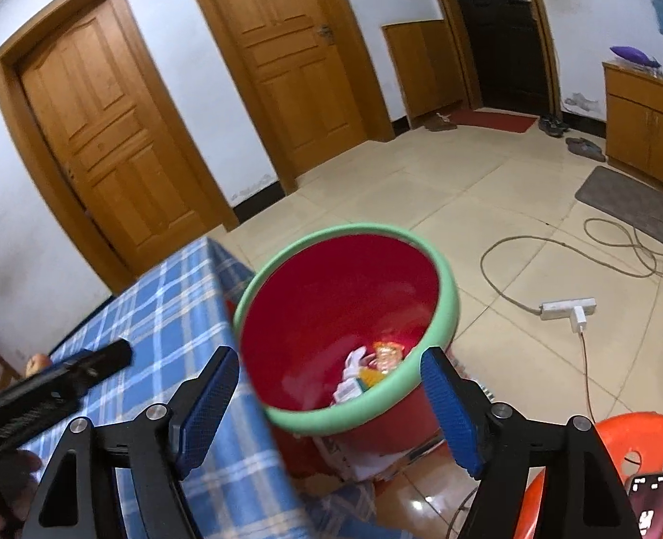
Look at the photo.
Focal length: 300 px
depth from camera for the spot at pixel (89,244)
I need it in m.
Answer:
1.391 m
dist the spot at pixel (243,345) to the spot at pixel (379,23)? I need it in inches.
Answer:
90.9 in
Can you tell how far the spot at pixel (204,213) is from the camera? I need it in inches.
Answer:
73.4 in
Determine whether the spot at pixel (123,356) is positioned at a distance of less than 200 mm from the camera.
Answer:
yes
